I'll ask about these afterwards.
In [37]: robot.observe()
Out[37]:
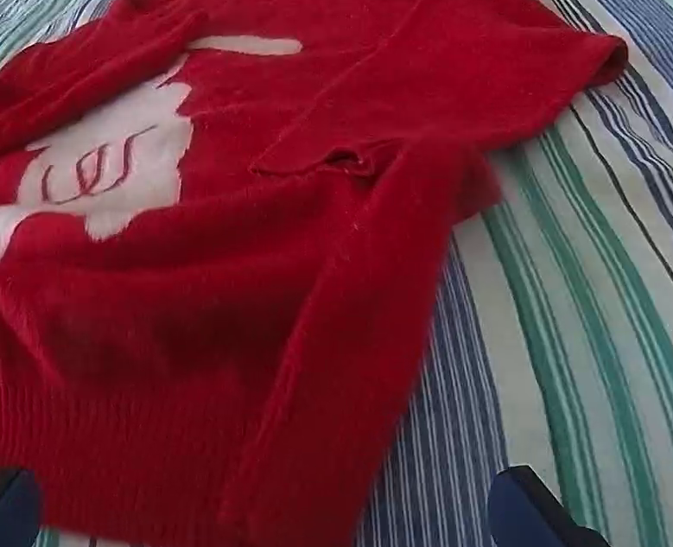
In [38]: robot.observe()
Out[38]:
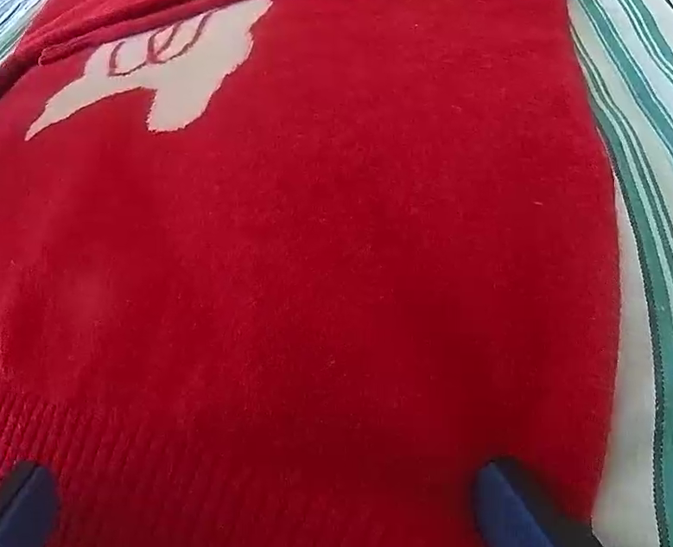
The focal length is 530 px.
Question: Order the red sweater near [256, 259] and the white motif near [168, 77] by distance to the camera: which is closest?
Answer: red sweater

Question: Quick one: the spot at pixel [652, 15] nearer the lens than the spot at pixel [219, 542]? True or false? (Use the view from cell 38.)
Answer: false

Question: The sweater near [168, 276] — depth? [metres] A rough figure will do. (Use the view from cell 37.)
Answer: 0.16

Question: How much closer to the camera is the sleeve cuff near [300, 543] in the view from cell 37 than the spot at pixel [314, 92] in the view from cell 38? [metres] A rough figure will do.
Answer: 0.04

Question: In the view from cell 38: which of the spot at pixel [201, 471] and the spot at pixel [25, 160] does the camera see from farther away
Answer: spot at pixel [25, 160]

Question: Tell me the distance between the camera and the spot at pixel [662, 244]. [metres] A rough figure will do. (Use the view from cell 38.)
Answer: 0.11

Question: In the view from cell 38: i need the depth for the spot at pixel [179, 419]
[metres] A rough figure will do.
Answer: 0.10

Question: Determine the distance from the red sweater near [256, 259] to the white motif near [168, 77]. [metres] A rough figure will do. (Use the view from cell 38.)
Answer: 0.12

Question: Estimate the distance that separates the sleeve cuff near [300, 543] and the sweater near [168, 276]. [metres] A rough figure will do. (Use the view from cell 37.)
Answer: 0.09

